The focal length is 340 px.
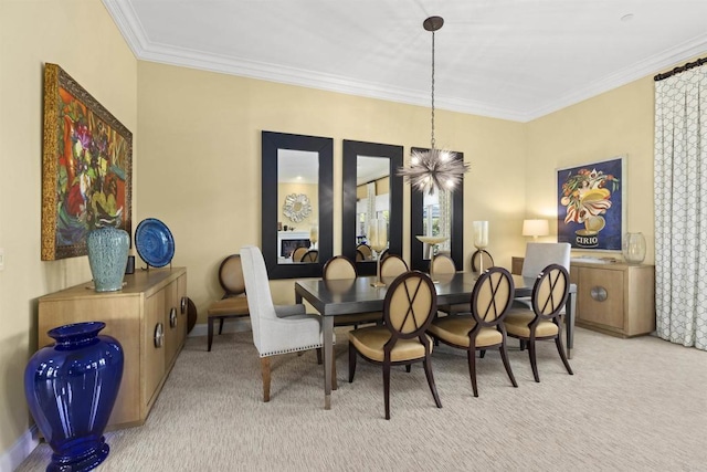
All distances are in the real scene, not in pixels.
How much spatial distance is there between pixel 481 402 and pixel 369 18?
133 inches

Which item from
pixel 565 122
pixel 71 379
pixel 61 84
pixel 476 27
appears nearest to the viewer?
pixel 71 379

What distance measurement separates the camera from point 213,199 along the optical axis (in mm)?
3877

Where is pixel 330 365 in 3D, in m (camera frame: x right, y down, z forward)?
(-0.16, 0.89, 2.33)

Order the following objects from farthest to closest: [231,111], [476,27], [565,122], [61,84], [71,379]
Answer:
[565,122], [231,111], [476,27], [61,84], [71,379]

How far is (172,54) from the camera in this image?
12.1 ft

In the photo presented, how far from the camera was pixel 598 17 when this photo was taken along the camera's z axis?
314cm

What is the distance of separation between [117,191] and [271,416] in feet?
7.67

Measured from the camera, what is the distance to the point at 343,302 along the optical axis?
231 centimetres

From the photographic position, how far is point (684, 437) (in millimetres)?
1966

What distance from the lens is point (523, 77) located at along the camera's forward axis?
4.37 metres

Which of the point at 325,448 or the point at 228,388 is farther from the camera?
the point at 228,388

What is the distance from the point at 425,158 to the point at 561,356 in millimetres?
2115

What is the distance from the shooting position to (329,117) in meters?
4.39

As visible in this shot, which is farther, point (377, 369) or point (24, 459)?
point (377, 369)

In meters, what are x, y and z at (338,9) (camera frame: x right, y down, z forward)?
(-0.13, -2.02, 3.01)

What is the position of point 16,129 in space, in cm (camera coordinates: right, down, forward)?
(-175, -55, 175)

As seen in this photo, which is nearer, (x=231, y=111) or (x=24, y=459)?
(x=24, y=459)

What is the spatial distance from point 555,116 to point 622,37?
1692mm

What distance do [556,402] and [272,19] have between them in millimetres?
3949

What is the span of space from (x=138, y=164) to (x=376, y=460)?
361cm

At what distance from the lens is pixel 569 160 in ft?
16.1

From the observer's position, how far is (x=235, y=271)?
3.84m
